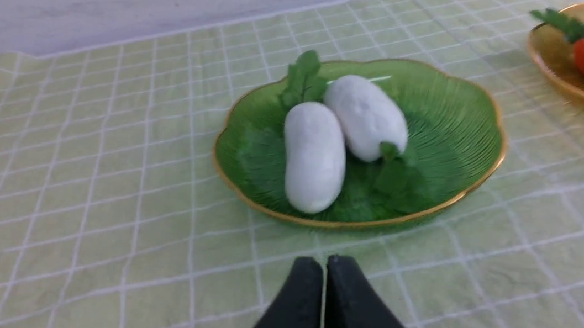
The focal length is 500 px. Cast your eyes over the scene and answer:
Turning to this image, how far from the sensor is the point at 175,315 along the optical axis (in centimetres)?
34.5

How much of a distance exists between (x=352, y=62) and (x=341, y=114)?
10.9 centimetres

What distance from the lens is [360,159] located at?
441 mm

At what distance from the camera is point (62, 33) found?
0.747m

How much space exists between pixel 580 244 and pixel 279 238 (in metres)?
0.216

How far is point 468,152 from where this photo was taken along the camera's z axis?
1.397 ft

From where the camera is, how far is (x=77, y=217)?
17.66 inches

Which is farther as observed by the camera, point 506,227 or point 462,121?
point 462,121

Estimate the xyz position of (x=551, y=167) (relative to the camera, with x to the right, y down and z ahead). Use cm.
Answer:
(21.6, 0.3, 40.8)

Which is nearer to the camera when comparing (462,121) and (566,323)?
(566,323)

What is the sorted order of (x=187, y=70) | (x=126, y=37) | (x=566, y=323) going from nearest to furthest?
1. (x=566, y=323)
2. (x=187, y=70)
3. (x=126, y=37)

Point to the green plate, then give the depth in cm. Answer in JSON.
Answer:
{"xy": [454, 125], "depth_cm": 46.0}

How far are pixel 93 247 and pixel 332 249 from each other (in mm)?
196

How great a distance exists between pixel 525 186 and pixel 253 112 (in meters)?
0.254

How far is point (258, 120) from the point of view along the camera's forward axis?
49.1 centimetres

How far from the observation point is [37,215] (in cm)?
45.9

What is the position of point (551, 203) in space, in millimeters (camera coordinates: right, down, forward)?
(197, 30, 374)

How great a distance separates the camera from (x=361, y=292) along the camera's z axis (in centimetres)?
9.5
